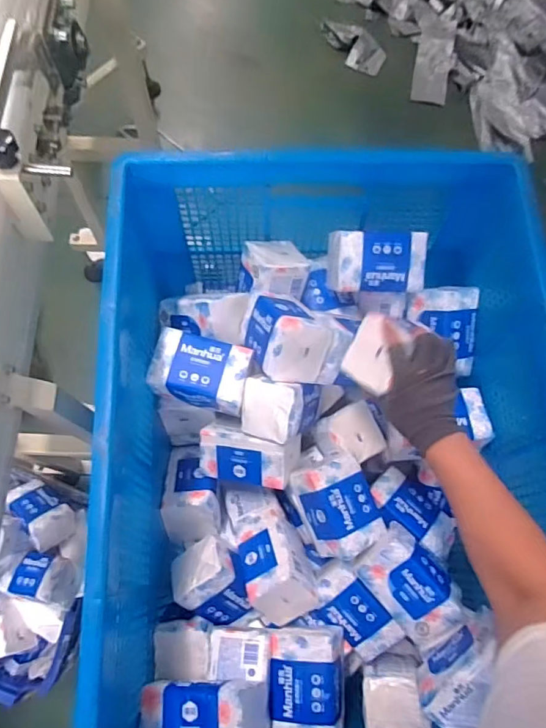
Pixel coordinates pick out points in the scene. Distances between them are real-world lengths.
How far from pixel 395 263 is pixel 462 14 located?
80.61 inches

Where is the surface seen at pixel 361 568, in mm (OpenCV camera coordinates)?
(131, 305, 667)

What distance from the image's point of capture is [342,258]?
75.6 cm

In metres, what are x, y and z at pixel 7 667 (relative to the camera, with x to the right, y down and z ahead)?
(-0.610, 0.702, 1.030)

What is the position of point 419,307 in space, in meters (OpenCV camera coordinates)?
(0.238, -0.084, 0.785)

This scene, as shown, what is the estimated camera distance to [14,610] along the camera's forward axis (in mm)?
1018

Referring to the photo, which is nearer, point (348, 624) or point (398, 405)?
point (398, 405)

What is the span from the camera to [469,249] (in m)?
0.824

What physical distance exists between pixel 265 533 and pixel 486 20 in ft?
7.819

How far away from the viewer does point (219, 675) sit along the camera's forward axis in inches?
24.29

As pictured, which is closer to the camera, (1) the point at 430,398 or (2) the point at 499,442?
(1) the point at 430,398

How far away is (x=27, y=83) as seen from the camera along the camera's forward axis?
0.728 m

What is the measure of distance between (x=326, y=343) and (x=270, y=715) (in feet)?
1.705

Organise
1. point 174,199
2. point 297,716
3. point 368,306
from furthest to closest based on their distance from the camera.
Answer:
1. point 368,306
2. point 174,199
3. point 297,716

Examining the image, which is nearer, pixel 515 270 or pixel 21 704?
pixel 515 270

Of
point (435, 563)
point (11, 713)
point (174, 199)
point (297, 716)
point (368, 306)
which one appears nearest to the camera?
point (297, 716)

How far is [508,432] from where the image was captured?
2.265ft

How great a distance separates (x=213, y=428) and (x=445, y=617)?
43.7 centimetres

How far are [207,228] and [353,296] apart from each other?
26.5 centimetres

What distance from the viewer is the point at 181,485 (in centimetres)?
76.8

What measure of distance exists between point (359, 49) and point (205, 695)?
2.429m

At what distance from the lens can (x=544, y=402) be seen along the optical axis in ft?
2.023

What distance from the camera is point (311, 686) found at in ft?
1.938
